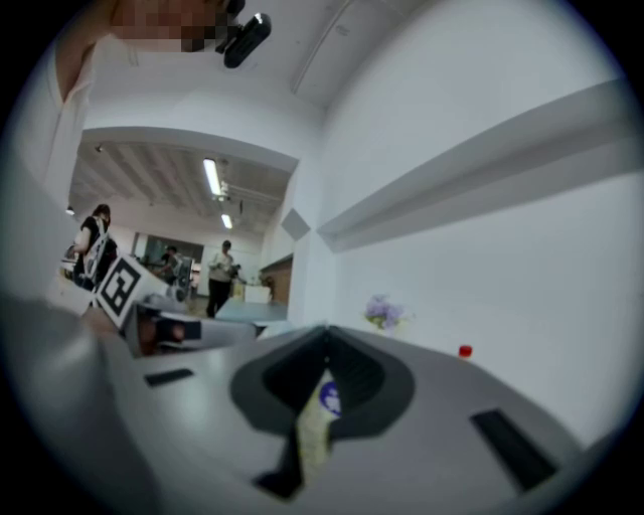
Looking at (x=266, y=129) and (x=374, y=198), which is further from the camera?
(x=266, y=129)

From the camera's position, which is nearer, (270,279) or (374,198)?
(374,198)

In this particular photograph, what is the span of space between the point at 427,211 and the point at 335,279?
2.237ft

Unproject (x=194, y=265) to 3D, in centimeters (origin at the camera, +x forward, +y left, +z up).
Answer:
(463.9, 485.9, -38.4)

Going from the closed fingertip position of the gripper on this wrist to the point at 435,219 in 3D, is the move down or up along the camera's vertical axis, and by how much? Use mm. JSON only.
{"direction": "up", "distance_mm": 178}

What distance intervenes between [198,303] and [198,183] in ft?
11.32

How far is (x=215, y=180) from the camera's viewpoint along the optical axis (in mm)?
2418

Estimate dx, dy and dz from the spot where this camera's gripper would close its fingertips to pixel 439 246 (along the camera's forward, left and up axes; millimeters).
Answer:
(340, -396, 80)

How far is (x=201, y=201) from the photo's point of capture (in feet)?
13.53

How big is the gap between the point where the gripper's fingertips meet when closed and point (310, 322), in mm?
896

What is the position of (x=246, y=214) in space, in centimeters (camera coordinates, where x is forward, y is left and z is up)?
(443.3, 251.5, 127.6)

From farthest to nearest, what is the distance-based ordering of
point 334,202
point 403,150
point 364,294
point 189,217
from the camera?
point 189,217 → point 334,202 → point 364,294 → point 403,150

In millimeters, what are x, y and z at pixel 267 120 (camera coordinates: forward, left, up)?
(1061, 526, 1224)

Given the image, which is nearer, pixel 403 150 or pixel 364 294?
pixel 403 150

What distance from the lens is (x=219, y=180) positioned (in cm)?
251.7

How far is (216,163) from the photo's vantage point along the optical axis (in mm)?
2182

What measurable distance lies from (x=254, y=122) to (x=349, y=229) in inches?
49.60

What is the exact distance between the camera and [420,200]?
0.53m

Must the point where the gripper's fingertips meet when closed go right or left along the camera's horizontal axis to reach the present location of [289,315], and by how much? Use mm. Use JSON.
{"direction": "left", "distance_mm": 288}

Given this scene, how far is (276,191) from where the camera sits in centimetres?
331.9

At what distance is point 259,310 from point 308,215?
118.5 centimetres

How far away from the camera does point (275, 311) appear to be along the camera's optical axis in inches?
62.92

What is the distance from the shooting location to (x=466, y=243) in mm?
365

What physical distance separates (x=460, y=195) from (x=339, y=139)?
2.975ft

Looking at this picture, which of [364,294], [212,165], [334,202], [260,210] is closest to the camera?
[364,294]

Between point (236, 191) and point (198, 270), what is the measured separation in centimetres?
388.4

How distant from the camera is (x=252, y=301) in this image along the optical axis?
6.179ft
